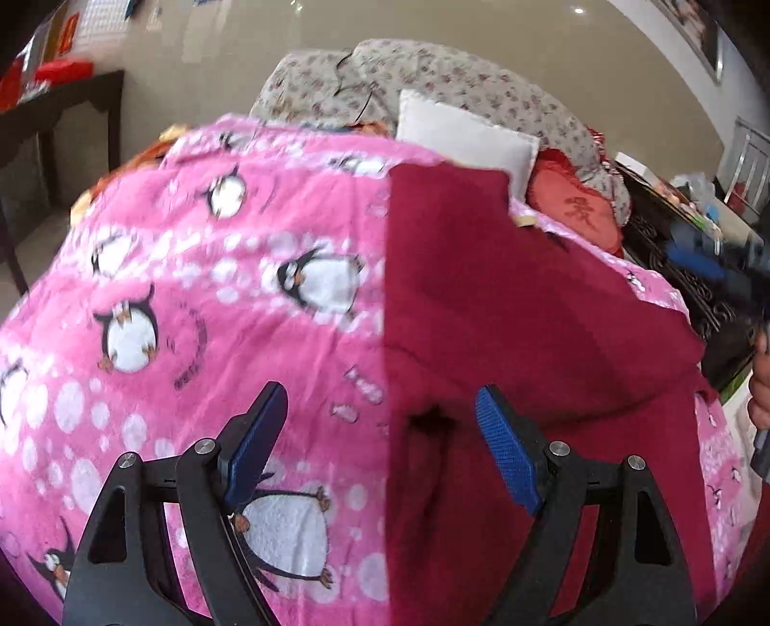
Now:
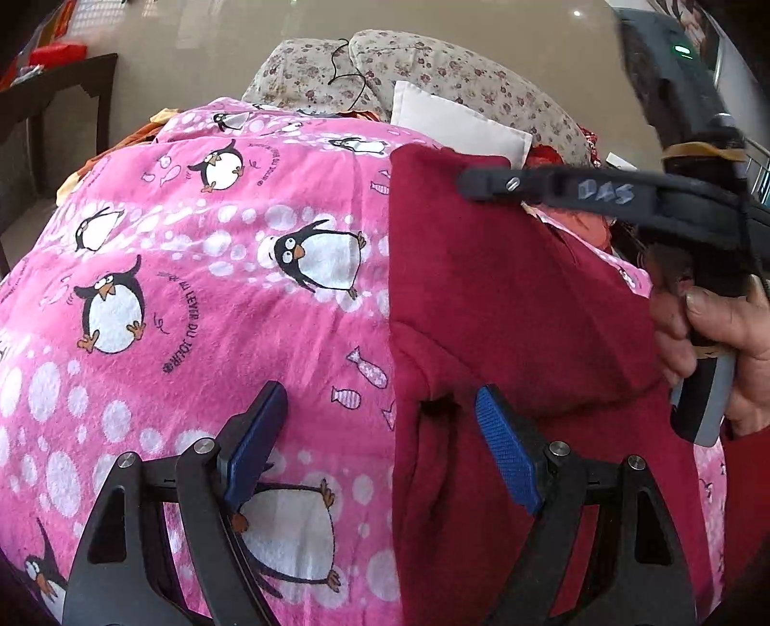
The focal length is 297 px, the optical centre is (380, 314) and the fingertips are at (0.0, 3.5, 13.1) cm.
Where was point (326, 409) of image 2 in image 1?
[325, 423]
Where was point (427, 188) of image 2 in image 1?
[423, 208]
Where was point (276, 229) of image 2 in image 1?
[278, 256]
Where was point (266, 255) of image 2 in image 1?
[270, 282]
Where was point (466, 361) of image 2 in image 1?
[456, 379]
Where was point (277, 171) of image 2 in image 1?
[278, 197]
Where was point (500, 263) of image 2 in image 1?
[492, 281]
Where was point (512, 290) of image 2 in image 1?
[509, 304]
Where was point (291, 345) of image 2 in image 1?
[292, 364]
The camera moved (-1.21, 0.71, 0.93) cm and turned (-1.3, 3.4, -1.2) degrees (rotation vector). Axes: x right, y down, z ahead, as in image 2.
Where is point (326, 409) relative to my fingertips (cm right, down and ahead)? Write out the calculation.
In image 1: (325, 423)
Lens distortion: too large to triangulate
Depth by eye ≈ 11.9 cm
Right of the camera ≈ -2.3 cm
Down from the camera ≈ 4.0 cm
From the fingertips = (right, down, depth) − fingertips = (-2.3, 4.0, 11.9) − (0.0, 3.5, 13.1) = (-2.3, 0.5, -1.2) cm
Would closing now pinch that exact spot? maybe
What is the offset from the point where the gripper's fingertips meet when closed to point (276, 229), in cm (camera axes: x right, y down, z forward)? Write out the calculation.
In image 1: (278, 256)
Lens distortion: too large to triangulate
Depth by eye ≈ 16.0 cm
Right of the camera ≈ -6.0 cm
Down from the camera ≈ -4.9 cm
From the fingertips = (right, down, depth) − fingertips = (-6.0, -4.9, 16.0) − (0.0, 3.5, 13.1) = (-6.0, -8.4, 2.9) cm
Would closing now pinch that exact spot? no
